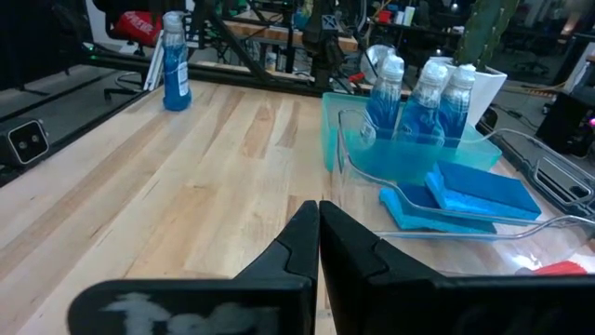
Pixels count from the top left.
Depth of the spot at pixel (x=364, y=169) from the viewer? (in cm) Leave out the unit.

44

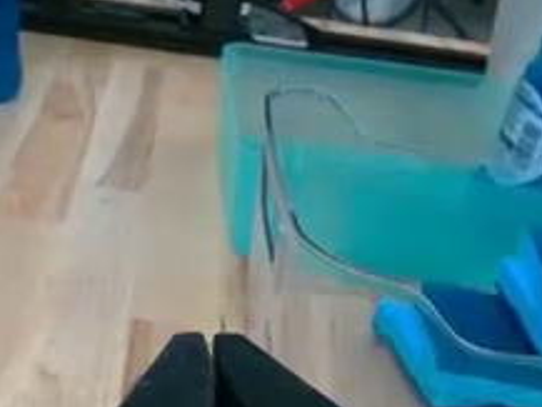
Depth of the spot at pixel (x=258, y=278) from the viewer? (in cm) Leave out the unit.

44

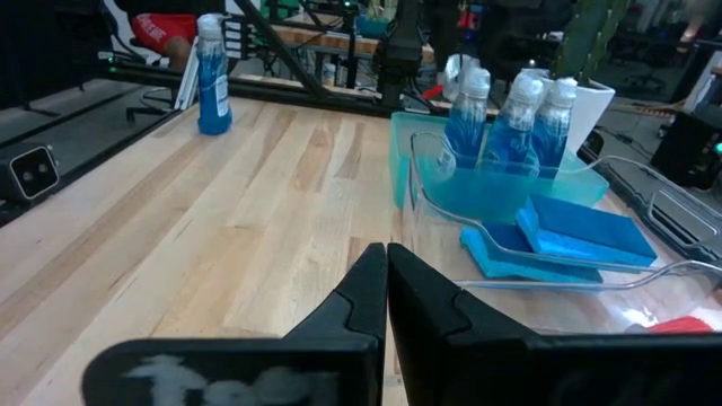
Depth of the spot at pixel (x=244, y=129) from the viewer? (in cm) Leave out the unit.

61

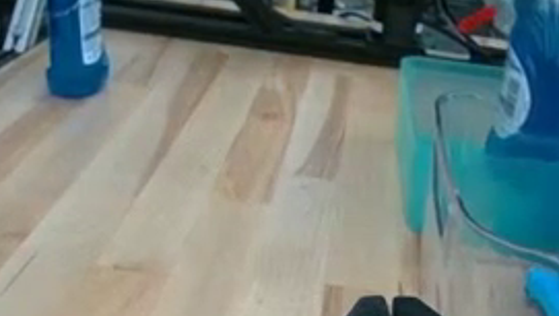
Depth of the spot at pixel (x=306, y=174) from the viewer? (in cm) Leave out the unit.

51

